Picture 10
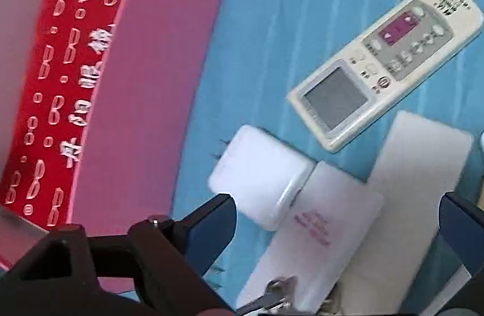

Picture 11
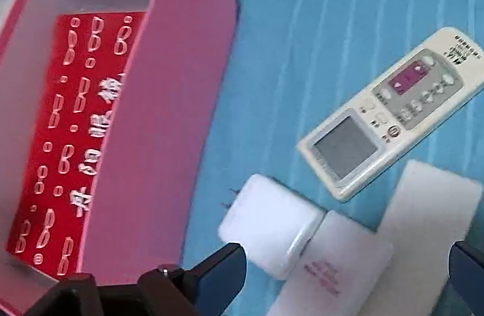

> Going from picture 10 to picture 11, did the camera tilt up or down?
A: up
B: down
A
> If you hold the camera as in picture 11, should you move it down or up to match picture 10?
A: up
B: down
B
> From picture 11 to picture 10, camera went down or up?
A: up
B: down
B
